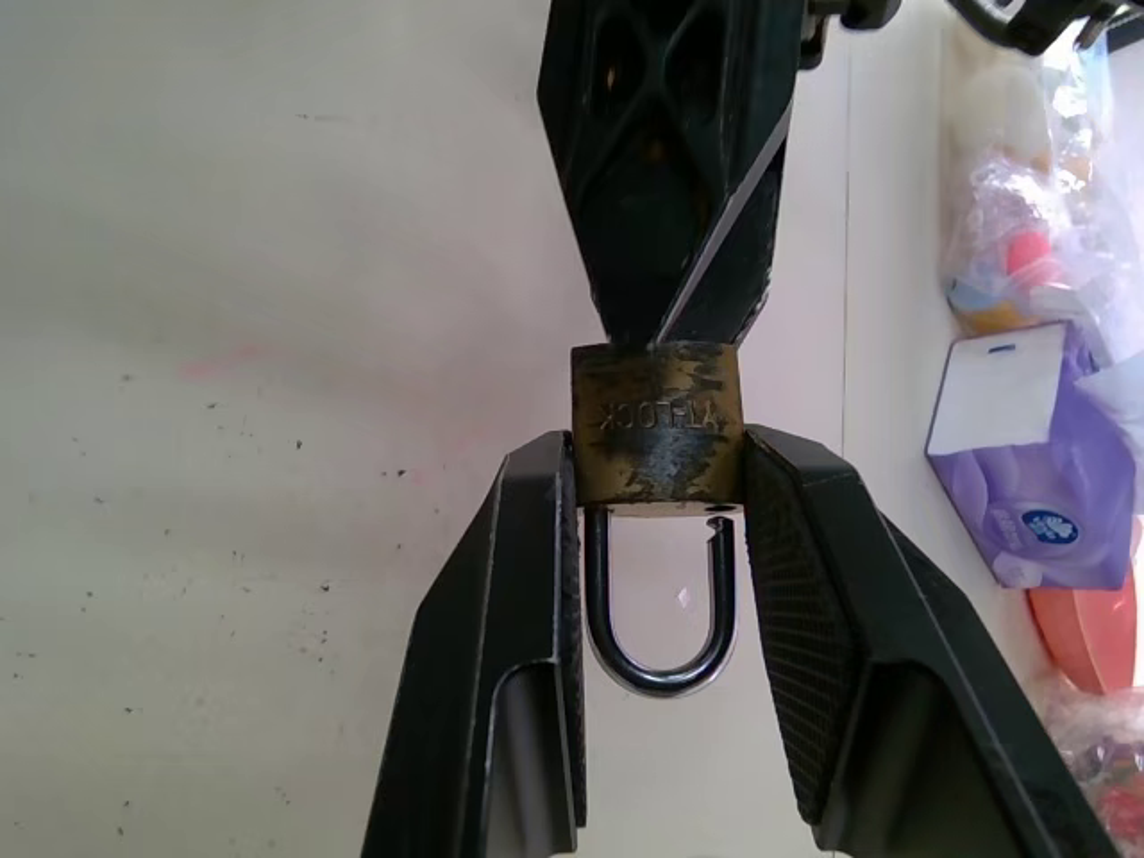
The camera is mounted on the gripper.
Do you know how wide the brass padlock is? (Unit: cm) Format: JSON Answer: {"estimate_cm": 2.2}
